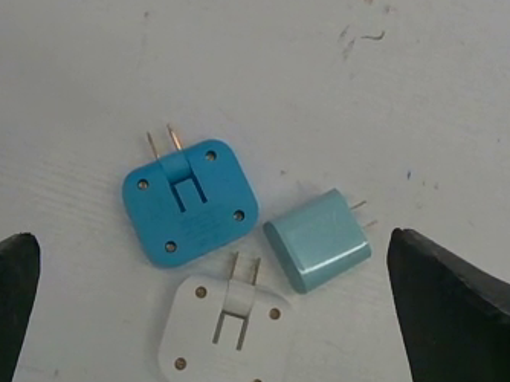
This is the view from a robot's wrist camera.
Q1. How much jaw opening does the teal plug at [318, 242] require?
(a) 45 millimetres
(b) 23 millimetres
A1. a

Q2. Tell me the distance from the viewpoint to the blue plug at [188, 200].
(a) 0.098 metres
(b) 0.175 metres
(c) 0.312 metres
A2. c

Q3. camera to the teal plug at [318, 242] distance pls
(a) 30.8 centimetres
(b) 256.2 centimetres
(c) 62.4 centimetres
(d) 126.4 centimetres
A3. a

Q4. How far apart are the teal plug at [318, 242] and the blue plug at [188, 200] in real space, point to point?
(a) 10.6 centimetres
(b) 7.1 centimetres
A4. b

